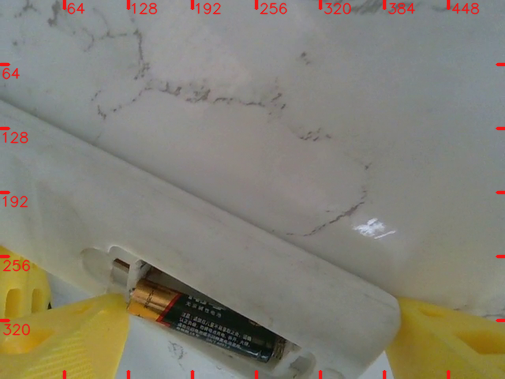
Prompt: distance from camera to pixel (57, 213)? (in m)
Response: around 0.083 m

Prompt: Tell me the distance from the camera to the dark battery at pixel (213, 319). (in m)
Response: around 0.086 m

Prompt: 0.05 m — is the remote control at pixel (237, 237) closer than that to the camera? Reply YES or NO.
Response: NO

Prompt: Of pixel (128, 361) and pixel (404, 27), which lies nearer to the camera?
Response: pixel (404, 27)

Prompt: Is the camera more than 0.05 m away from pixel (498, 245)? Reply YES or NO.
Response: YES

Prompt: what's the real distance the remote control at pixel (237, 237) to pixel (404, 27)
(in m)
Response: around 0.057 m

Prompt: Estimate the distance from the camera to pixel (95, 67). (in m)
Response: around 0.079 m

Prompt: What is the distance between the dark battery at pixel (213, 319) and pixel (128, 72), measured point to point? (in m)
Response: around 0.069 m

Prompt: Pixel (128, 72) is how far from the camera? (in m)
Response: around 0.077 m

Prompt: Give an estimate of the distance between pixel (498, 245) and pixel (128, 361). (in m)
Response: around 0.171 m

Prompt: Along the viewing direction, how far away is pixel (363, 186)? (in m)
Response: around 0.074 m

